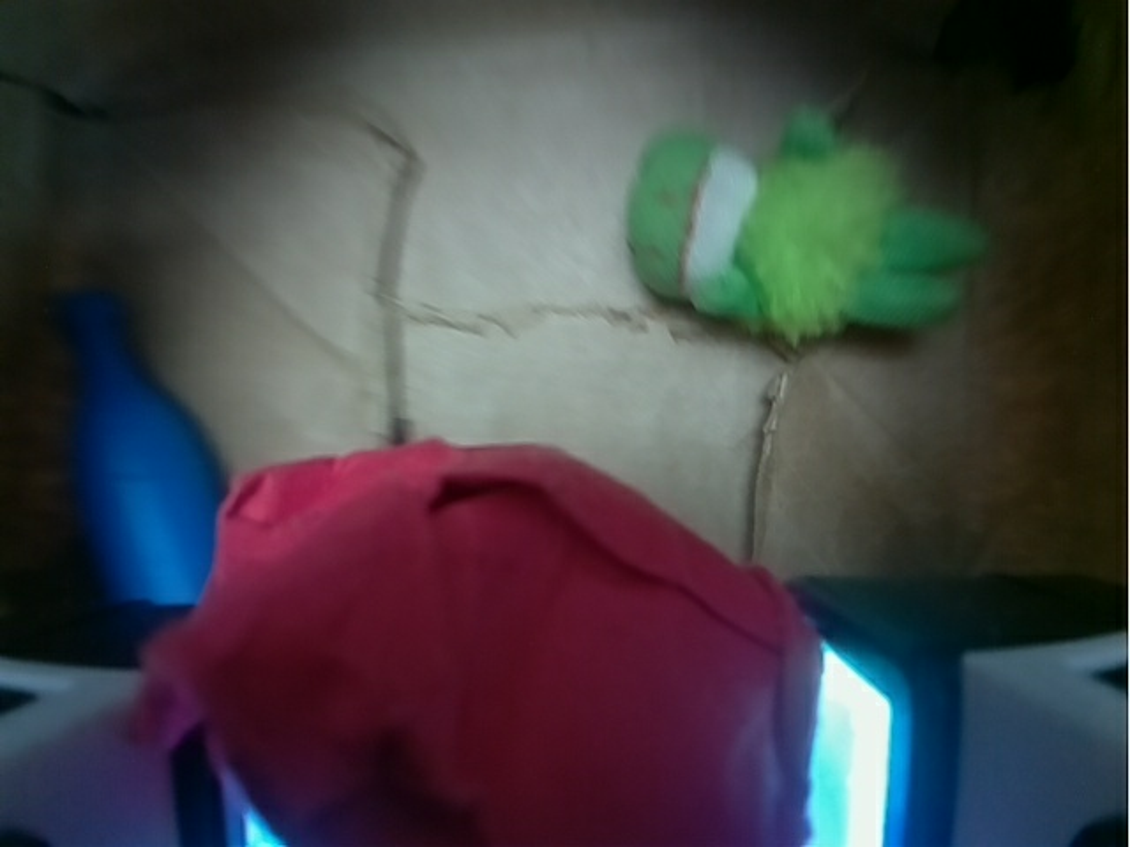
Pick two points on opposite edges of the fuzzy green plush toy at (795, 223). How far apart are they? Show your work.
Physical span ≈ 6.8 cm
Edge pixels: (639, 170), (943, 275)
Apparent span = √((943 − 639)² + (275 − 170)²) = 322 px
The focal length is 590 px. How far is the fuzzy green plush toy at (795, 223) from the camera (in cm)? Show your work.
Distance from the camera = focal length × physical span / apparent span = 590 × 6.8 / 322 = 12.5 cm
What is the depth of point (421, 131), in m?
0.153
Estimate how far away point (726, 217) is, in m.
0.121
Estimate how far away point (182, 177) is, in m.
0.158
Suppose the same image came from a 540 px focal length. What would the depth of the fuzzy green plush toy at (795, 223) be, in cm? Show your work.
Distance from the camera = focal length × physical span / apparent span = 540 × 6.8 / 322 = 11.4 cm
